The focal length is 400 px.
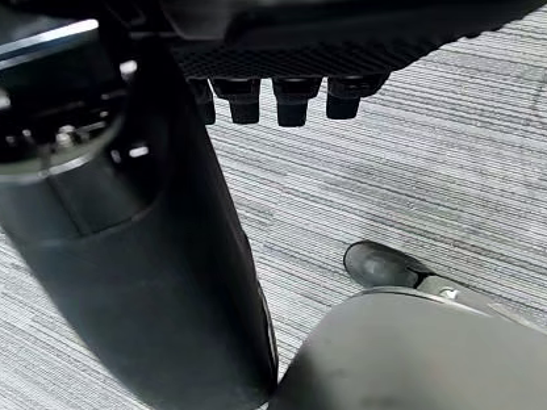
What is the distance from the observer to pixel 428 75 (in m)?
0.608

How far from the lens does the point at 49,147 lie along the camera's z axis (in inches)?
2.00

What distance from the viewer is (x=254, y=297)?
0.257 feet

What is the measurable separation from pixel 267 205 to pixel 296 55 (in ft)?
1.933

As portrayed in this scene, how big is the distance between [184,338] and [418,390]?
0.057 meters

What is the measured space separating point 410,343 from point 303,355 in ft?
0.101

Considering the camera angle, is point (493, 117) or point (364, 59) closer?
point (364, 59)

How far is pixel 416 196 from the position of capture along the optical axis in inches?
23.41

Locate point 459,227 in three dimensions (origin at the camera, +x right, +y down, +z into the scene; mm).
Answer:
(269, 33, 575)

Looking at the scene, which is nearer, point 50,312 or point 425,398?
point 425,398

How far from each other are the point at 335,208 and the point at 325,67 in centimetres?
55.6

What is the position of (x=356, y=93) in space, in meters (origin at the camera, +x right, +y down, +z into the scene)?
(0.026, -0.034, 0.122)

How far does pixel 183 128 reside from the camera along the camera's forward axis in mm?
60

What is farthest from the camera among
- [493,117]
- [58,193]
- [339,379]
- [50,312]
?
[50,312]

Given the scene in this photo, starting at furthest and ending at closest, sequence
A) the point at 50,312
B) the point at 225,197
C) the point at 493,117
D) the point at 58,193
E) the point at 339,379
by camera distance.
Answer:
the point at 50,312, the point at 493,117, the point at 339,379, the point at 225,197, the point at 58,193

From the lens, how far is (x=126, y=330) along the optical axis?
0.208ft

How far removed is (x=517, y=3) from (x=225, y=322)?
7.0 cm

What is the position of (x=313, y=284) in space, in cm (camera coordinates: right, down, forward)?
(6.3, 12.6, 62.6)

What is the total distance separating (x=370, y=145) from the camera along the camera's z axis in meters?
0.622

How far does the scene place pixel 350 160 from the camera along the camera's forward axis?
62.8 centimetres

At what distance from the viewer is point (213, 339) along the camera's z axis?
7.1cm

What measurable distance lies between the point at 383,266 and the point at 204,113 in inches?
19.46

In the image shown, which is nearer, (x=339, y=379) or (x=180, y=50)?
(x=180, y=50)
